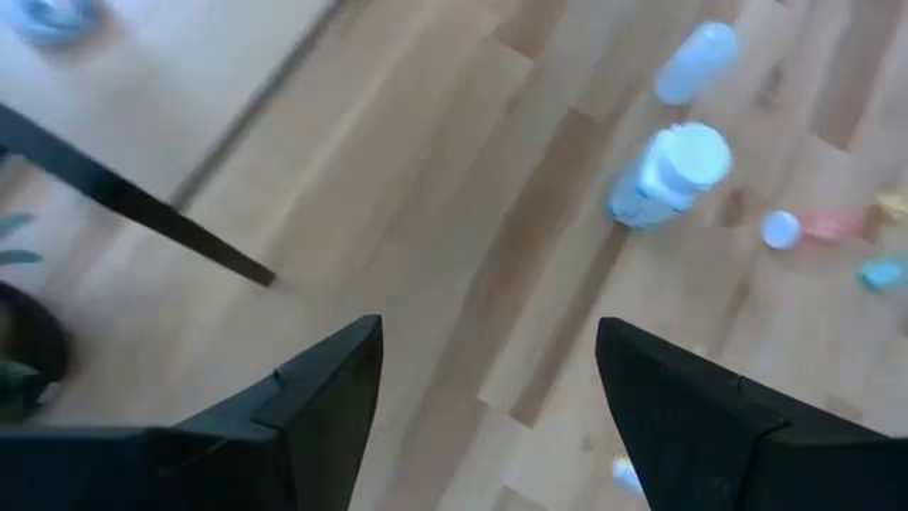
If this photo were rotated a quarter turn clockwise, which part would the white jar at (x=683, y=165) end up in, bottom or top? bottom
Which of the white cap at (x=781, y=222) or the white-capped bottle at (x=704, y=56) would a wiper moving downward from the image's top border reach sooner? the white-capped bottle
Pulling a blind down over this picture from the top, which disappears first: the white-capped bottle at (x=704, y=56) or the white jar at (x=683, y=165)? the white-capped bottle
